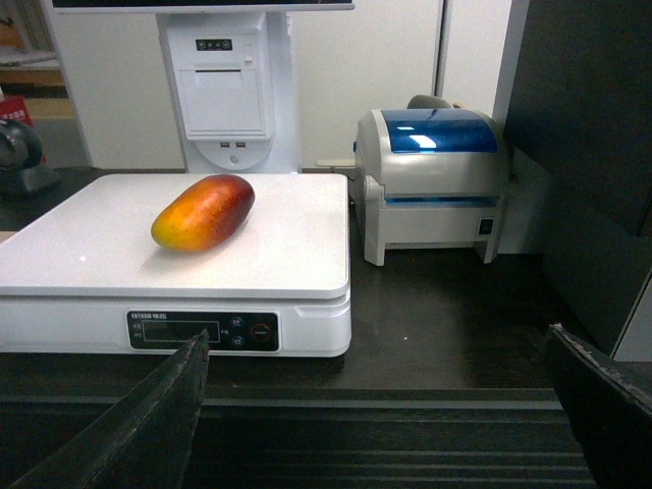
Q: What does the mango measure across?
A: About 58 mm.
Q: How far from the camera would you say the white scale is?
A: That's 355 mm.
